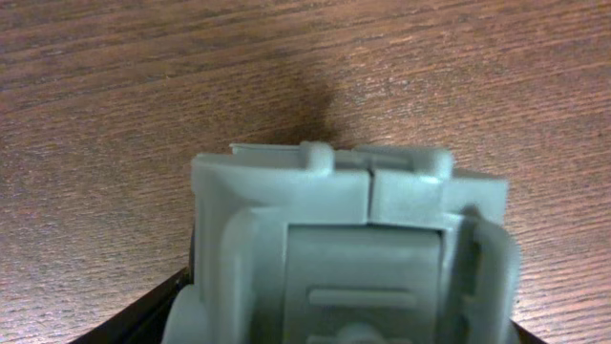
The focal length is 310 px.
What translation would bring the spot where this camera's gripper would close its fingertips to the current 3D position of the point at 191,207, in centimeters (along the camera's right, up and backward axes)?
(-3.6, 2.3, -0.7)

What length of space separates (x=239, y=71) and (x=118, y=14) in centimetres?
4.0

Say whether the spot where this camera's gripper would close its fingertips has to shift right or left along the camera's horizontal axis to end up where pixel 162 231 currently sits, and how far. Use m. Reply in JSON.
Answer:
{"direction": "left", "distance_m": 0.046}

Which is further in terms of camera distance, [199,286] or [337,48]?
[337,48]

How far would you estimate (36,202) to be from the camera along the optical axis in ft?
0.32

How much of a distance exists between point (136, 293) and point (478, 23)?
144mm

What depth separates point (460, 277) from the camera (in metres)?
0.06

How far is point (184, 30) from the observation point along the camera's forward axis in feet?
0.31

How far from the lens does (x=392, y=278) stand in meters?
0.06

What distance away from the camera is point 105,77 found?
0.10 m

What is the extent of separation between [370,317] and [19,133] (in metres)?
0.12

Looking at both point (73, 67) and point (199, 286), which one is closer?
point (199, 286)

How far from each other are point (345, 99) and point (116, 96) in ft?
0.24

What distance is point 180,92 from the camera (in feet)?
0.32

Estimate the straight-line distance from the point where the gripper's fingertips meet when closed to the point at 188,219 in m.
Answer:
0.04

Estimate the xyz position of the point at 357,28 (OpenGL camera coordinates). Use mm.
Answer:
(17, 45, -98)

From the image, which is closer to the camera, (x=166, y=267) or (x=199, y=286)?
(x=199, y=286)

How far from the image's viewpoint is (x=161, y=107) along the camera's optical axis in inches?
3.84

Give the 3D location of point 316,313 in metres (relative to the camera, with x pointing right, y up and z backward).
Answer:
(0.003, -0.028, -0.061)

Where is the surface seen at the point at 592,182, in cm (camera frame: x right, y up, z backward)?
(10.1, -0.4, -10.7)

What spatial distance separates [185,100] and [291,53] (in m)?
0.04

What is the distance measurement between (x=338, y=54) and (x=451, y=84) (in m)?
0.04

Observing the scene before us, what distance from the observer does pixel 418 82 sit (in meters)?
0.10

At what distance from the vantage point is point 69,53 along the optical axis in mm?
95
